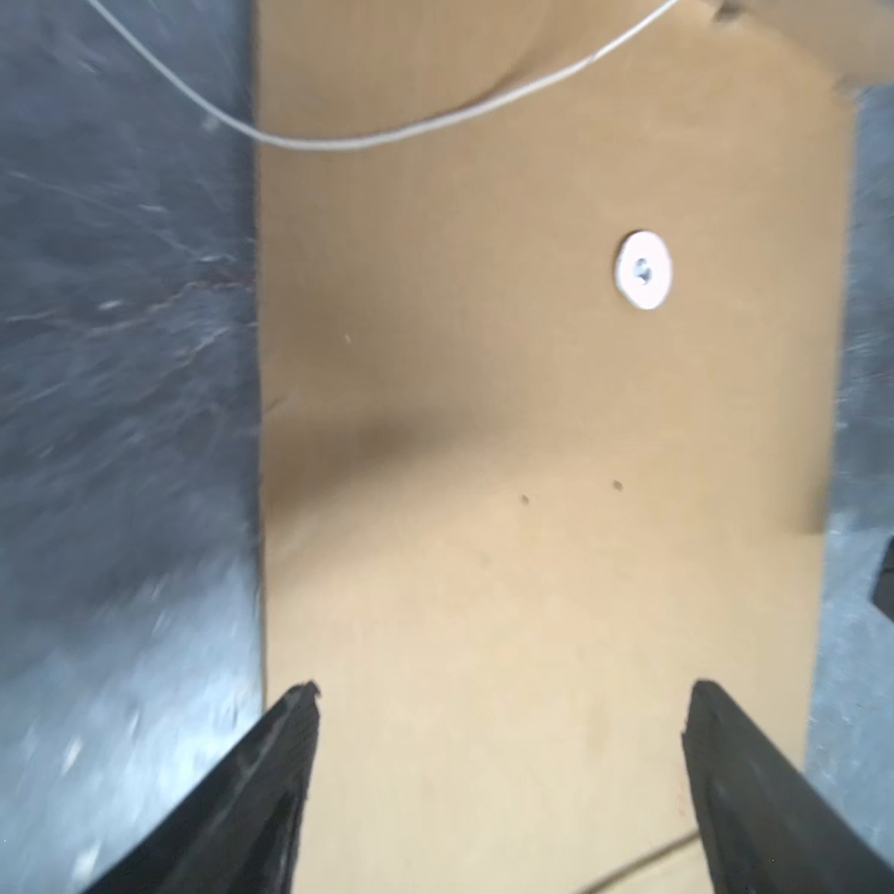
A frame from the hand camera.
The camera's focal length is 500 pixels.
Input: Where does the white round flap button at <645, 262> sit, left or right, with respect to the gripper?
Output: right
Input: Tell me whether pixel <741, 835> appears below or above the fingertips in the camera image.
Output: Below
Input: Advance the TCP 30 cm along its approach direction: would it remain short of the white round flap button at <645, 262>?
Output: No
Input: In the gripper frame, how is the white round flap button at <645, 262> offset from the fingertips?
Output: Right by 5.0 cm / up by 6.0 cm / forward by 11.6 cm
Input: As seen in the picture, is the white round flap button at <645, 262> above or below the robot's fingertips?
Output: Above
